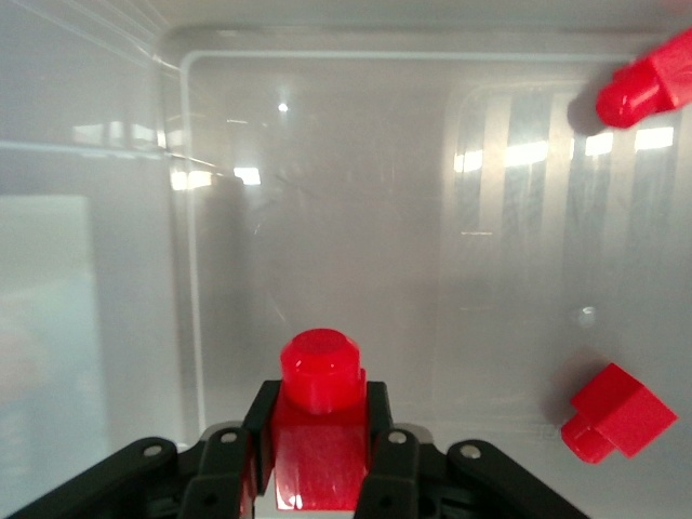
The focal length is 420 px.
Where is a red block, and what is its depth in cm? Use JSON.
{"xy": [318, 431], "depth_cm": 12.8}
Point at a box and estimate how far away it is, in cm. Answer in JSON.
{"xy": [324, 215], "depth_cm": 25.0}
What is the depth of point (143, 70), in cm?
23.9
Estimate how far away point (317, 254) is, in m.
0.25
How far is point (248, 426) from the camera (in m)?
0.13
